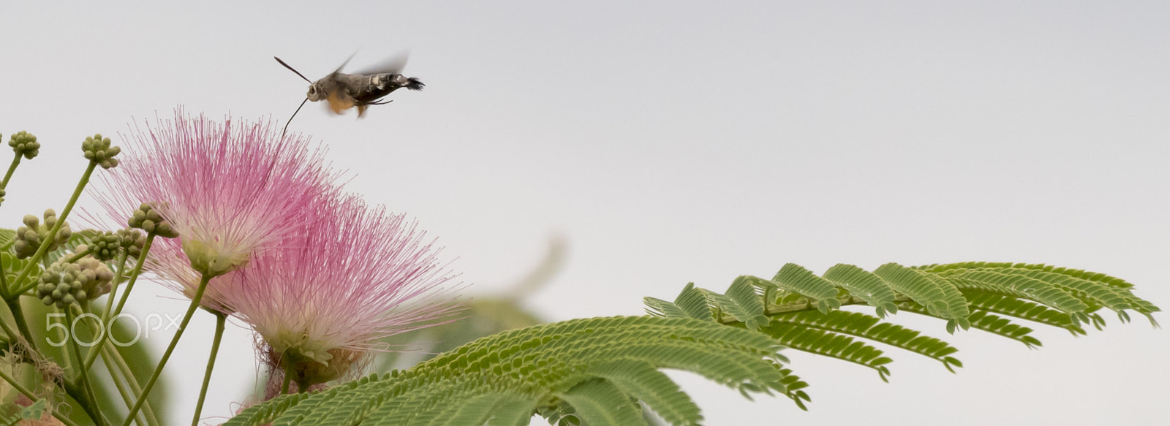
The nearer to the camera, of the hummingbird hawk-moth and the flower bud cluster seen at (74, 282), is the flower bud cluster.
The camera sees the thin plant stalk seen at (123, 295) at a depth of 41.1 cm.
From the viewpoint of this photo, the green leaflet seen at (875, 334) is 45.8 cm away.
